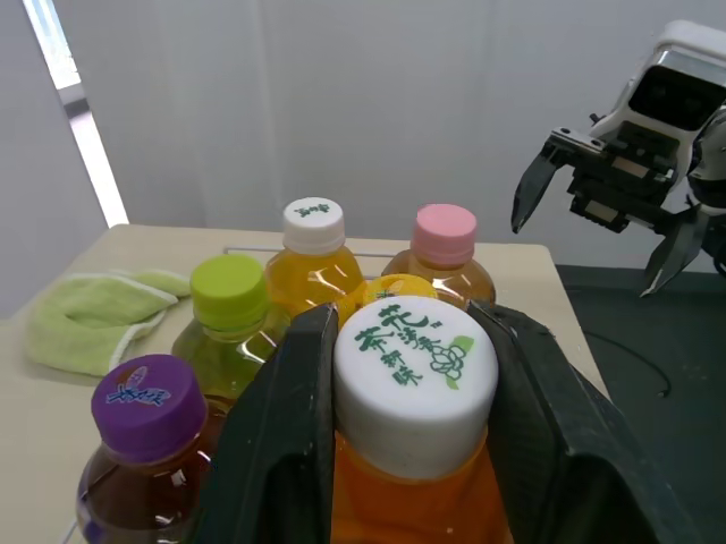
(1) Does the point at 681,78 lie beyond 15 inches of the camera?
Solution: No.
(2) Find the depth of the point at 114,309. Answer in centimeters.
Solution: 53.5 centimeters.
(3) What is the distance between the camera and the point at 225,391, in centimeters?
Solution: 18.6 centimeters.
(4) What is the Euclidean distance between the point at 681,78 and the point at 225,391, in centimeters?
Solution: 25.4 centimeters.
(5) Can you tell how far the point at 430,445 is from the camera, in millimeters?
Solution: 76 millimeters.
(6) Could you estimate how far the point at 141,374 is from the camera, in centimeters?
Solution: 13.7 centimeters.
